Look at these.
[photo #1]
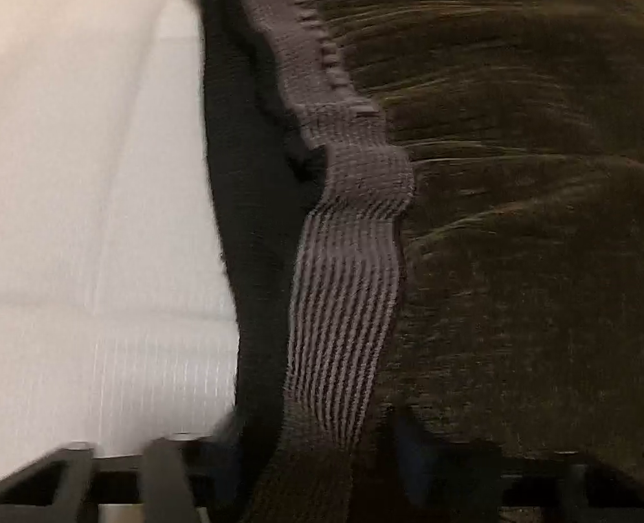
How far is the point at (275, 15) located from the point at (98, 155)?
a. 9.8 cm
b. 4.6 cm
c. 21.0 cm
a.
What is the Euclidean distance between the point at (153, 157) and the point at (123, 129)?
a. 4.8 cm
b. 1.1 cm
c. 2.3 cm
c.
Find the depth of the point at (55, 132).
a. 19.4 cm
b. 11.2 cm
a.
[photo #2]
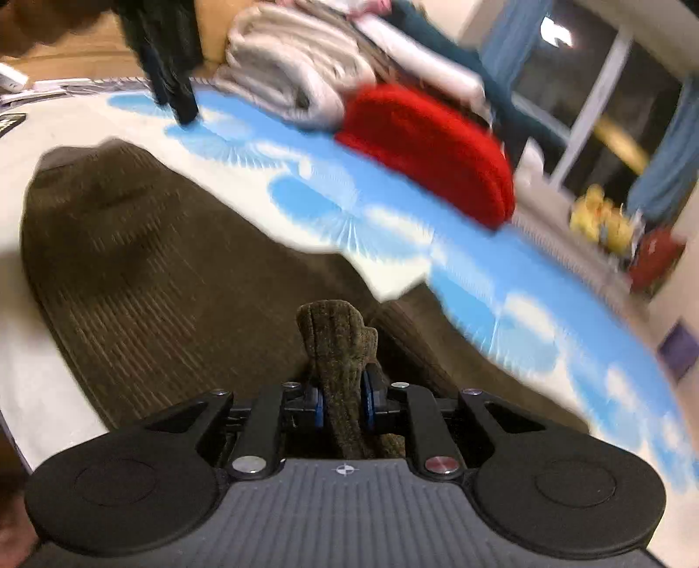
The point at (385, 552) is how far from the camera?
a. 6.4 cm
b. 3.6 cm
b.
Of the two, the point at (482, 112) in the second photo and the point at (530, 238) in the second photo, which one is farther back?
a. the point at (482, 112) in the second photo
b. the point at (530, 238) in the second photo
b.
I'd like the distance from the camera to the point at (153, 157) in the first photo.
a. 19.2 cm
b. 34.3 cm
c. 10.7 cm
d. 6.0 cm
a.
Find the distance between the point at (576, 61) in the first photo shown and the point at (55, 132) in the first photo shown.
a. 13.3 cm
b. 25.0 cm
b.
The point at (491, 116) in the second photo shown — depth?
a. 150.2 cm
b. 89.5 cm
b.
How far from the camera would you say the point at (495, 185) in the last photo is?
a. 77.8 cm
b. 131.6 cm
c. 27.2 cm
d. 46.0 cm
a.
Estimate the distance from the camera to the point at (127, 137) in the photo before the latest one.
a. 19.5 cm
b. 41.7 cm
a.
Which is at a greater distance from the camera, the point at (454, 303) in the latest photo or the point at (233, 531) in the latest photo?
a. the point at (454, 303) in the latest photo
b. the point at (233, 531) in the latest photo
a.
